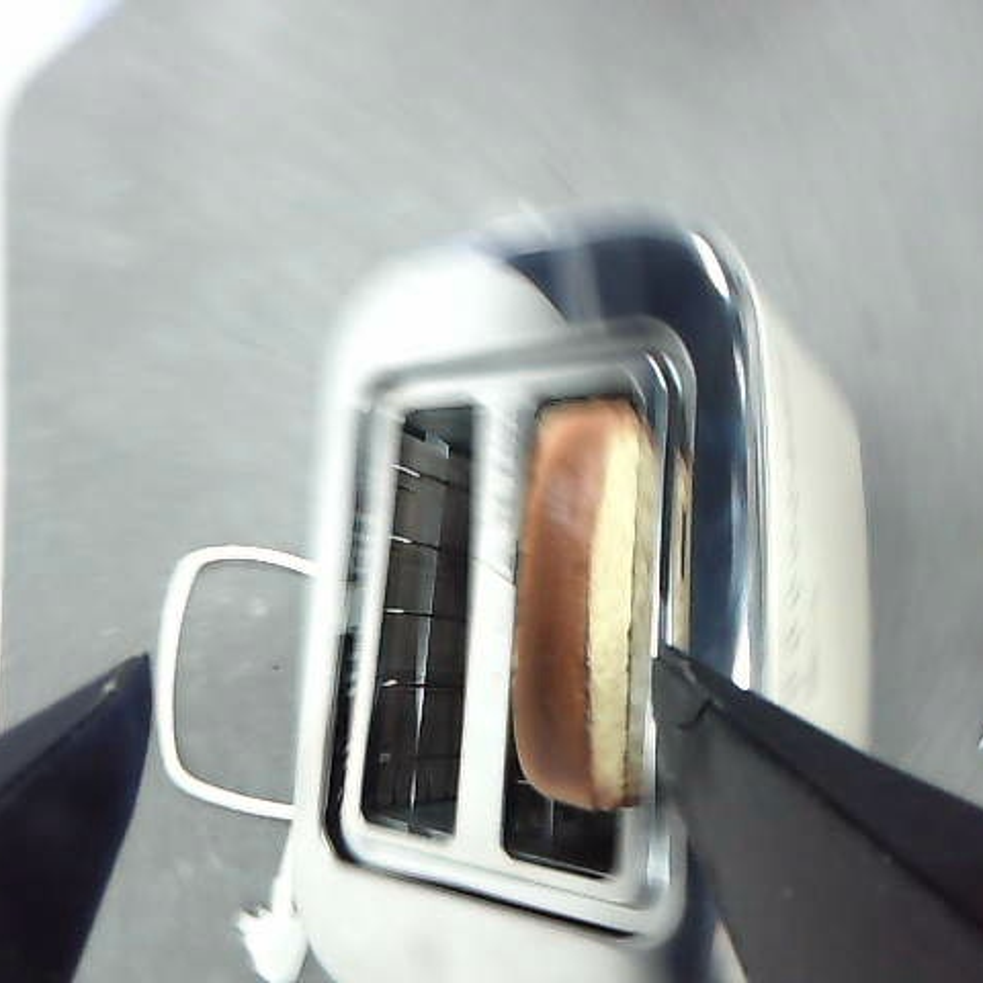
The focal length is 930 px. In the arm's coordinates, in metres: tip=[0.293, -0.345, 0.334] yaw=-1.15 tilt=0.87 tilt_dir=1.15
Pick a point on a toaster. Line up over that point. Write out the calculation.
Toaster: pixel (807, 515)
Where the gripper would land: (901, 709)
Error right in the image: about 0.004 m
Error up in the image: about 0.060 m
Image right, in the arm's axes = (cos(yaw), sin(yaw)) = (cos(-1.15), sin(-1.15)) = (0.408, -0.913)
Image up, in the arm's axes = (-sin(yaw), cos(yaw)) = (0.913, 0.408)
Move = error right * image right + error up * image up = 0.004 * (0.408, -0.913) + 0.060 * (0.913, 0.408) = (0.056, 0.021) m
New position = tip + move = (0.293, -0.345) + (0.056, 0.021) = (0.349, -0.324) m
Length of the move = sqrt(0.056^2 + 0.021^2) = 0.060 m
Already lined up (within 0.02 m)? 0.060 >= 0.02, so no
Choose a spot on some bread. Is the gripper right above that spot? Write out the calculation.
Bread: pixel (582, 603)
Where the gripper would land: (901, 709)
Error right in the image: about -0.027 m
Error up in the image: about 0.024 m
Image right, in the arm's axes = (cos(yaw), sin(yaw)) = (cos(-1.15), sin(-1.15)) = (0.408, -0.913)
Image up, in the arm's axes = (-sin(yaw), cos(yaw)) = (0.913, 0.408)
Move = error right * image right + error up * image up = -0.027 * (0.408, -0.913) + 0.024 * (0.913, 0.408) = (0.011, 0.034) m
New position = tip + move = (0.293, -0.345) + (0.011, 0.034) = (0.304, -0.311) m
Length of the move = sqrt(0.011^2 + 0.034^2) = 0.036 m
Lined up (within 0.02 m)? 0.036 >= 0.02, so no
